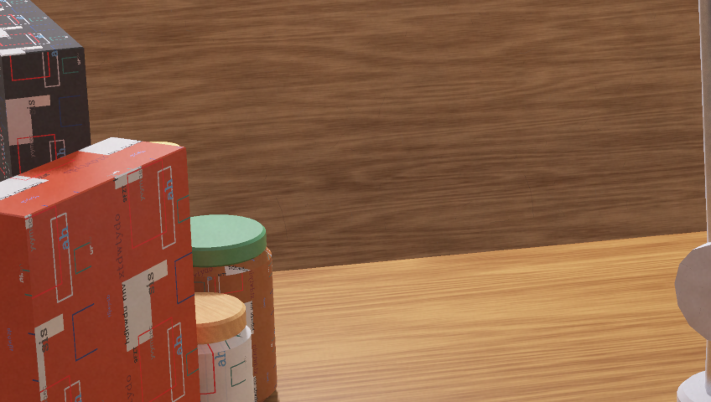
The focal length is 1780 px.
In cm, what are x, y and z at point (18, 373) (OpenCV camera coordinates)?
(-19.3, 9.9, 101.7)

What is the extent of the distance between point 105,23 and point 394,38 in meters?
0.298

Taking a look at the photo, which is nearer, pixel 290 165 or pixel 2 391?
pixel 2 391

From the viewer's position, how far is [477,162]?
6.230 feet

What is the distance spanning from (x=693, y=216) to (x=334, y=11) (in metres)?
0.473

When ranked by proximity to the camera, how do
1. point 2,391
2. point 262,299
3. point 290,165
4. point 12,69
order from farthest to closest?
point 290,165
point 262,299
point 12,69
point 2,391

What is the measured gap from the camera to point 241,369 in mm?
1196

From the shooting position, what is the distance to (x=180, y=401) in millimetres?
1142

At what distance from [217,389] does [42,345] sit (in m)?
0.201

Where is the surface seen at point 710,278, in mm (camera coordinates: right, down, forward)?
(232, 51, 1164)

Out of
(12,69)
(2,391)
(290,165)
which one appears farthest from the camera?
(290,165)

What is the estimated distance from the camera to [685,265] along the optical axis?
1175 mm

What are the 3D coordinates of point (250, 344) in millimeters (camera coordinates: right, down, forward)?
(-71, 97, 1206)

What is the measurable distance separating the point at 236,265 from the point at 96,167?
0.206 metres

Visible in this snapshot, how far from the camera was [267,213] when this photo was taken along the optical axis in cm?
186.7

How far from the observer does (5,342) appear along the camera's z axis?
1016 mm

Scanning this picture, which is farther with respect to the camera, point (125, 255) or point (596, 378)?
point (596, 378)

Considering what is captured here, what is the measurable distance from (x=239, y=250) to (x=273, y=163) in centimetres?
60.8

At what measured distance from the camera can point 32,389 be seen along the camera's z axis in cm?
101.5

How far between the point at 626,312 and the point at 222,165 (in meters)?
0.545

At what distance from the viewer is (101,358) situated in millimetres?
1061

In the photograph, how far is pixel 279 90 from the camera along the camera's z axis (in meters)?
1.832
